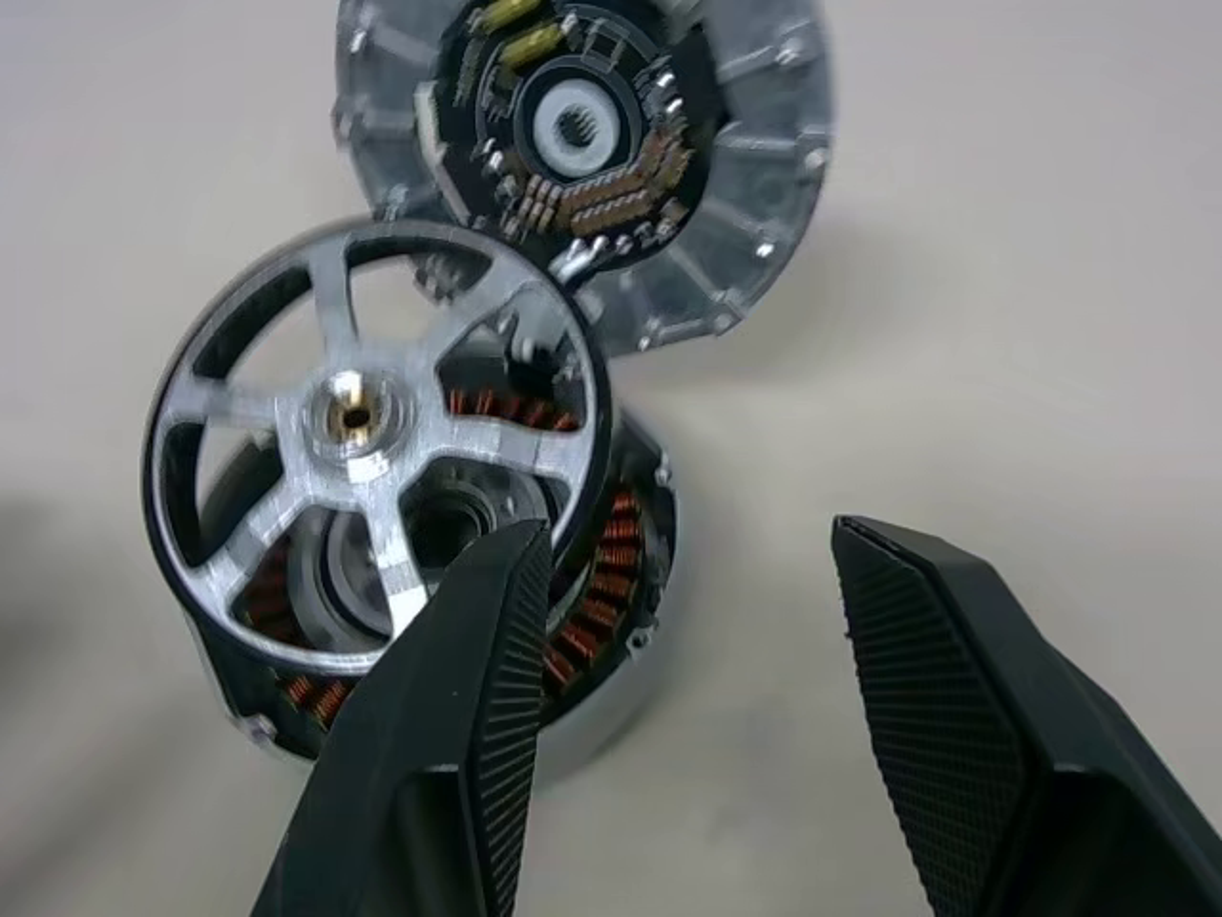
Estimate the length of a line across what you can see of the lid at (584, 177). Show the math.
True span ≈ 9.0 cm
Edge pixels: (359, 177), (821, 177)
Span in the image = 821 − 359 = 462 px
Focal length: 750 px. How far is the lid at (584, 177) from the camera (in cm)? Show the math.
Depth = focal length × true span / span in the image = 750 × 9.0 / 462 = 14.6 cm
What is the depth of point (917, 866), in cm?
7.9
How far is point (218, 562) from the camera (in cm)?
12.1
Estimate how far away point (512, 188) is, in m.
0.15
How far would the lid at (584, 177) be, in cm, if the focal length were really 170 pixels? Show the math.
Depth = focal length × true span / span in the image = 170 × 9.0 / 462 = 3.3 cm
